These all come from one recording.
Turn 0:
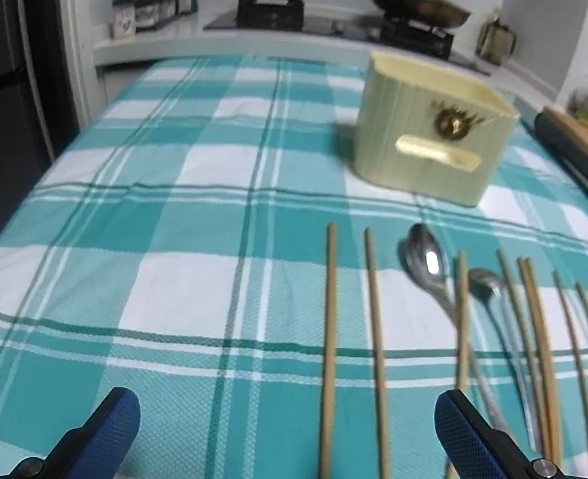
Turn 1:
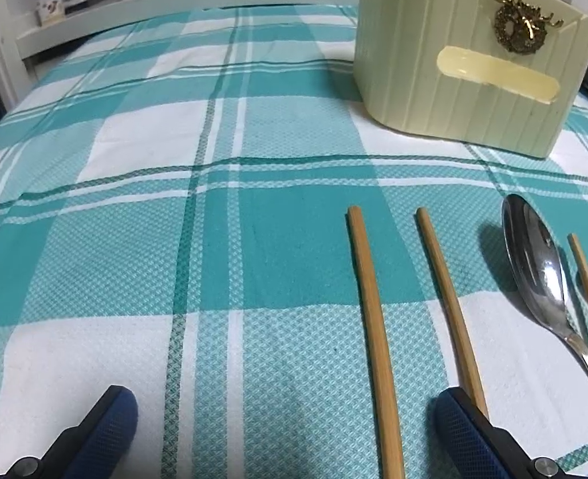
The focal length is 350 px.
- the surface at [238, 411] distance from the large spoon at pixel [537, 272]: 130 mm
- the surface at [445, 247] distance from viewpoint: 151 mm
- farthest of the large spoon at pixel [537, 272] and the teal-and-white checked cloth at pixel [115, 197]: The teal-and-white checked cloth
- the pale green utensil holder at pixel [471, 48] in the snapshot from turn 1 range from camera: 170 mm
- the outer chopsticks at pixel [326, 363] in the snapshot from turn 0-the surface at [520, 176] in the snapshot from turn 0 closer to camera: The outer chopsticks at pixel [326, 363] in the snapshot from turn 0
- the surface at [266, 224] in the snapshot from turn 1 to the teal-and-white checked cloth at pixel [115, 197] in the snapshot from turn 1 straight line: 85 mm
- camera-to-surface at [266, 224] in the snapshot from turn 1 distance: 156 mm
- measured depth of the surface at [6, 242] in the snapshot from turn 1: 149 mm
